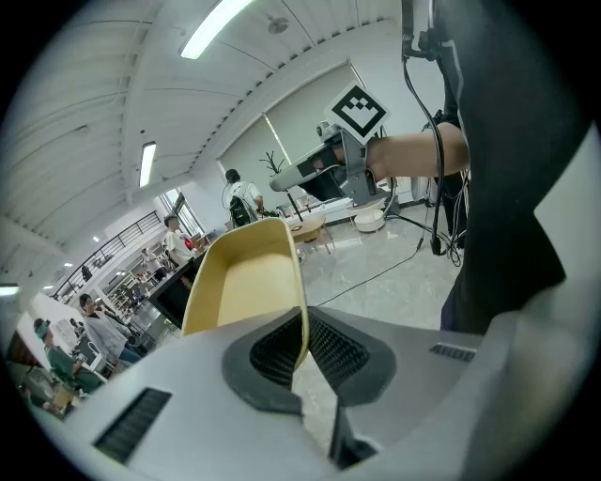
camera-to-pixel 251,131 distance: 2.4m.
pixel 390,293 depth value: 1.1m.
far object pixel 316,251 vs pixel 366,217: Pixel 316,251.
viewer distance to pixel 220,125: 2.2m.
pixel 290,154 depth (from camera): 2.4m.
